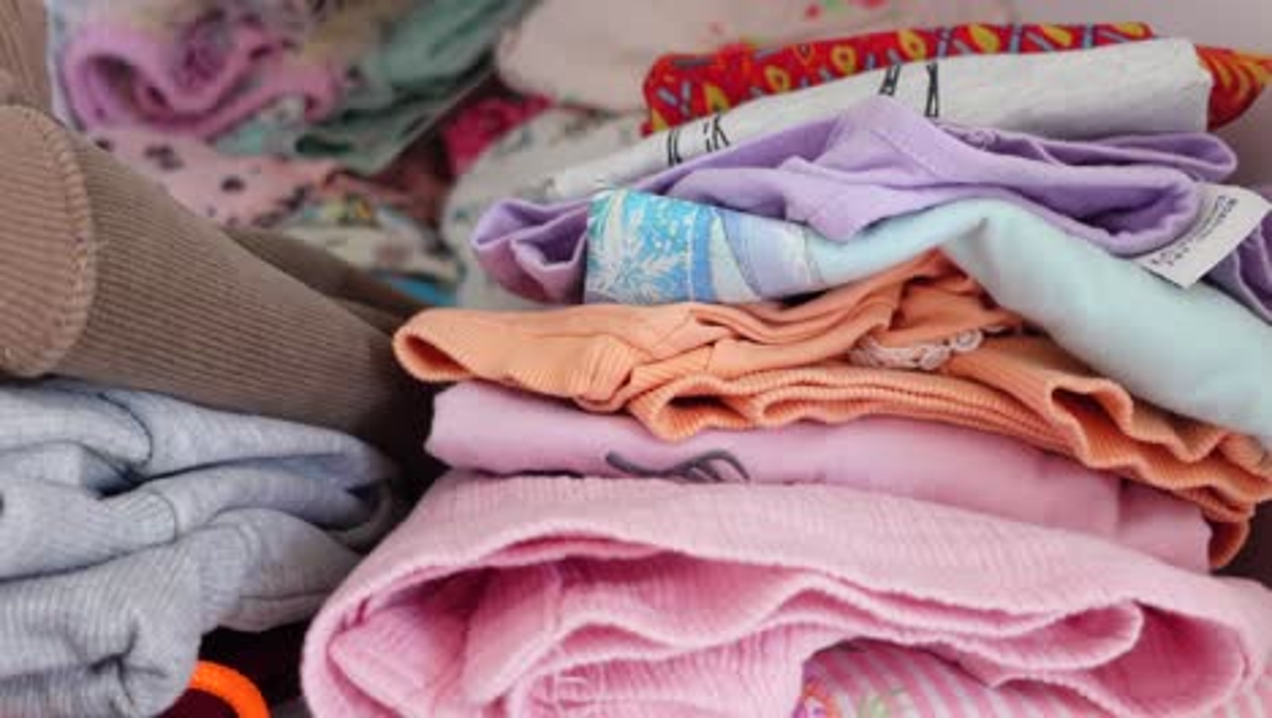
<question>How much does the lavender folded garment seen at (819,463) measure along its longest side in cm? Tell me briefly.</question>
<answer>Around 23.0 centimeters long.</answer>
